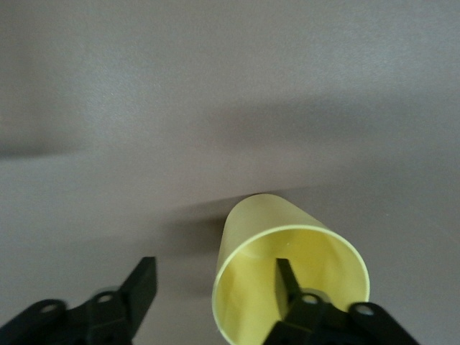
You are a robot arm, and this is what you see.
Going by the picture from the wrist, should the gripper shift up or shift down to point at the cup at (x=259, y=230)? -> Up
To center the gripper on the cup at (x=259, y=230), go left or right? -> Right
